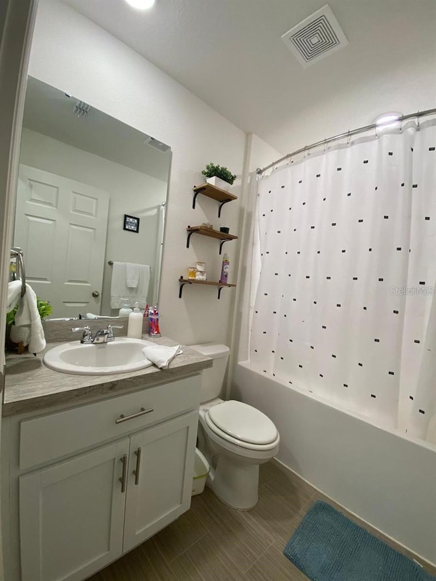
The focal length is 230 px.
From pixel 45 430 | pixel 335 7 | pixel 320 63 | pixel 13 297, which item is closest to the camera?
pixel 45 430

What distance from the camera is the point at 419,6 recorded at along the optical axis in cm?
100

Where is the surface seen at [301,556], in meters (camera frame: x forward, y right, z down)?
(1.07, 0.39, 1.23)

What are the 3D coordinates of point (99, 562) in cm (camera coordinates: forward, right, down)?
(85, -44, 101)

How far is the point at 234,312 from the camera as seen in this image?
6.72 ft

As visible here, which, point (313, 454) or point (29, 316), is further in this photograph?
point (313, 454)

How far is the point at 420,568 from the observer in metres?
1.05

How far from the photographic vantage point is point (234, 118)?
1787 millimetres

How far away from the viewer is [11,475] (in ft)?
2.18

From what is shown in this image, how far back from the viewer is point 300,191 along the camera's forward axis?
164 centimetres

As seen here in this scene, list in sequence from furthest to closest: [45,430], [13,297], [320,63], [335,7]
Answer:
1. [320,63]
2. [335,7]
3. [13,297]
4. [45,430]

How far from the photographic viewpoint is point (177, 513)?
1062 mm

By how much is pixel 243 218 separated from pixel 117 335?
137 cm

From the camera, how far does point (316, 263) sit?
152cm

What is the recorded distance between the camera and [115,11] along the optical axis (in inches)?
44.0

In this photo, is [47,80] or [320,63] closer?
[47,80]

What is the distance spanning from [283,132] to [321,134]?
0.30m

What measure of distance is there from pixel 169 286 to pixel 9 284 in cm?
85

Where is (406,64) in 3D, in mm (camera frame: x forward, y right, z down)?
(1233, 1007, -1209)

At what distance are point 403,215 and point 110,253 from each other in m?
1.60

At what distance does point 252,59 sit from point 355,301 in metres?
1.50

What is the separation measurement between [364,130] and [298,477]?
2.20 m

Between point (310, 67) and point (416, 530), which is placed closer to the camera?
point (416, 530)
